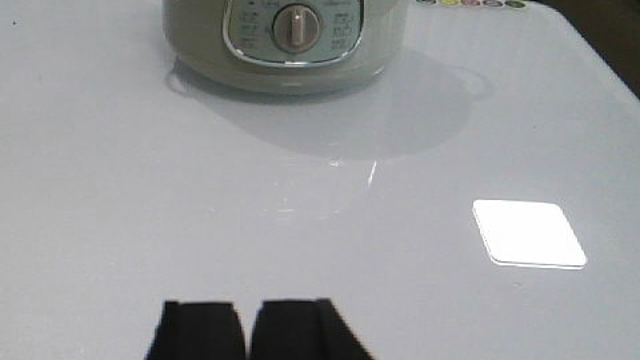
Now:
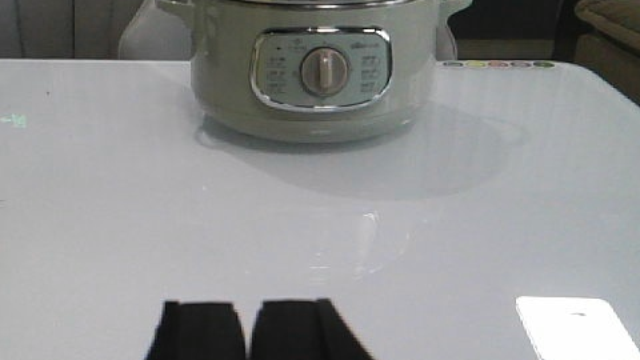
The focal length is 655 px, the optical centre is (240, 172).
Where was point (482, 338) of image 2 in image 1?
[427, 307]
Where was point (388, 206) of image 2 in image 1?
[352, 165]
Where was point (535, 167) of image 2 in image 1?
[493, 124]
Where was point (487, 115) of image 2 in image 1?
[454, 63]
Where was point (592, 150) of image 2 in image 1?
[550, 105]
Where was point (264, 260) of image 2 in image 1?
[232, 223]
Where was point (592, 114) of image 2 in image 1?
[555, 63]
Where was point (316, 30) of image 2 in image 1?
out of view
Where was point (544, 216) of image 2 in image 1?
[496, 180]
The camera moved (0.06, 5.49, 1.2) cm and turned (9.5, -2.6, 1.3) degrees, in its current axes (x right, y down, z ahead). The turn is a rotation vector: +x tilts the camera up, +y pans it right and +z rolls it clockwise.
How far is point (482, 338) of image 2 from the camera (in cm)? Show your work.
Match in image 1: (427, 307)
Lens distortion: small
Corrected for the turn = (427, 307) rotated by (-9.5, 2.6, -1.3) degrees = (474, 423)
Parallax in y = 423 - 338 = 85 px
Pixels from centre = 423 - 172 = 251 px
Depth = (focal length × move down - pixels from centre × move ahead) / parallax = (655 × 5.49 - 251 × 1.2) / 85 = (3595.95 - 301.2) / 85 = 3294.75 / 85 = 38.8 cm
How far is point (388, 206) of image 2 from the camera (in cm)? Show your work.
Match in image 1: (352, 165)
Lens distortion: small
Corrected for the turn = (352, 165) rotated by (-9.5, 2.6, -1.3) degrees = (385, 272)
Parallax in y = 272 - 206 = 66 px
Pixels from centre = 272 - 172 = 100 px
Depth = (focal length × move down - pixels from centre × move ahead) / parallax = (655 × 5.49 - 100 × 1.2) / 66 = (3595.95 - 120) / 66 = 3475.95 / 66 = 52.7 cm
